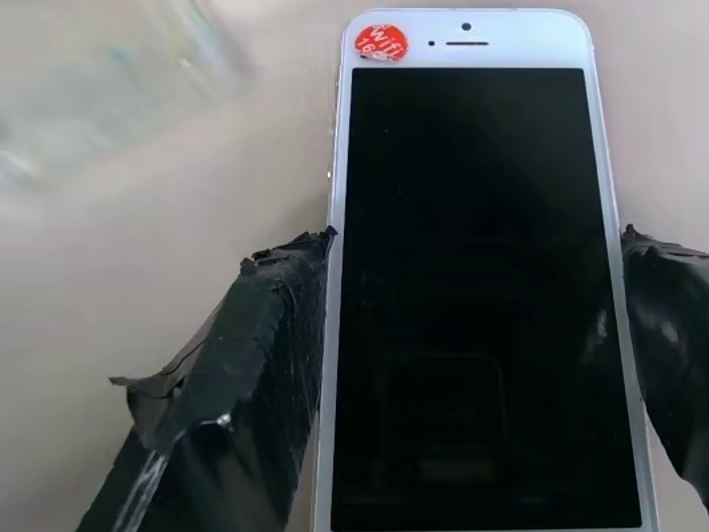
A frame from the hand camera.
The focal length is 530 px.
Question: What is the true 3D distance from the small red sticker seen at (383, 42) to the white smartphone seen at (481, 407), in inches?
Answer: 3.2 in

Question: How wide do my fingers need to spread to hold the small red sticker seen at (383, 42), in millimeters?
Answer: 12 mm

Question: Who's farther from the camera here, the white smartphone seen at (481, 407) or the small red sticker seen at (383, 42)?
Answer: the small red sticker

